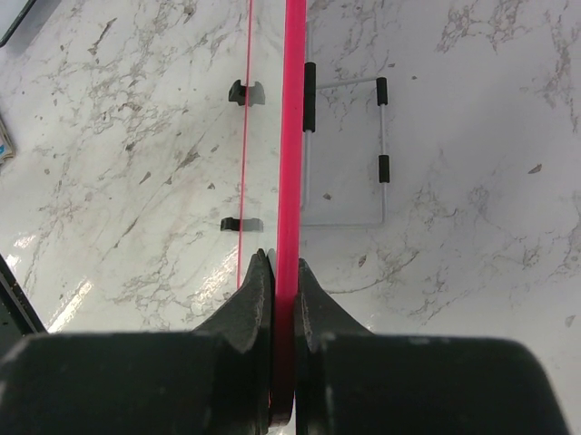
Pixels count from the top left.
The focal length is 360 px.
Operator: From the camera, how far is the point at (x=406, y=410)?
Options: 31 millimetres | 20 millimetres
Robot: 31 millimetres
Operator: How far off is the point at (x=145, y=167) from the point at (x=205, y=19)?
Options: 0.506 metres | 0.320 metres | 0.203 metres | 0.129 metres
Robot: 0.203 metres
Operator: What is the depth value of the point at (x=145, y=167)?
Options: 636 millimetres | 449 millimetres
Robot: 449 millimetres
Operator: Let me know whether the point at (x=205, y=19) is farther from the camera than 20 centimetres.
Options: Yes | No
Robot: Yes
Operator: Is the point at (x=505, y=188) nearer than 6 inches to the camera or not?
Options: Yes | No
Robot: No
